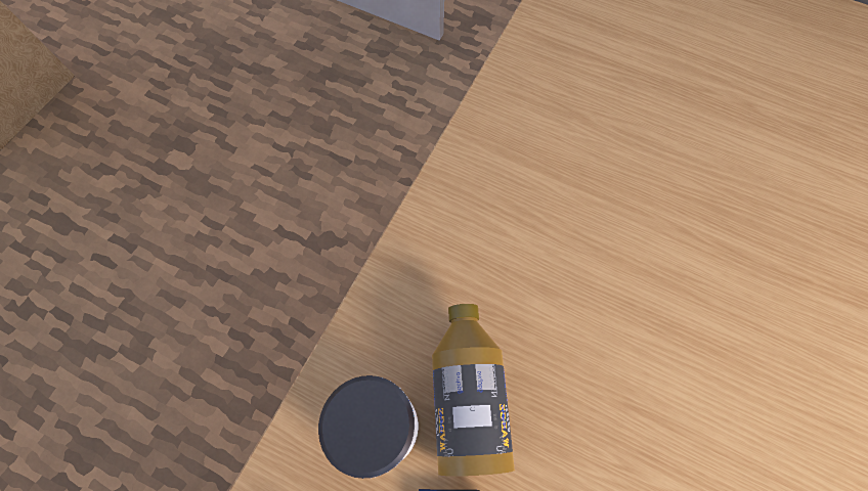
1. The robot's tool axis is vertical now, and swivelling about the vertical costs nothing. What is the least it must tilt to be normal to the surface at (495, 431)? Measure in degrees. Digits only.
31
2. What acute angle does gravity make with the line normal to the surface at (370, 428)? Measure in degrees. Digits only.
0
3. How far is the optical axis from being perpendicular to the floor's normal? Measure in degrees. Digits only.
68
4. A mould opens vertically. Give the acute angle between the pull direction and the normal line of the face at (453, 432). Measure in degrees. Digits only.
34
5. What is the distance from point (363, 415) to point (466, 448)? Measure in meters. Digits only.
0.10
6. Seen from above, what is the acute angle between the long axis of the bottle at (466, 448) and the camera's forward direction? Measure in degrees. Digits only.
4
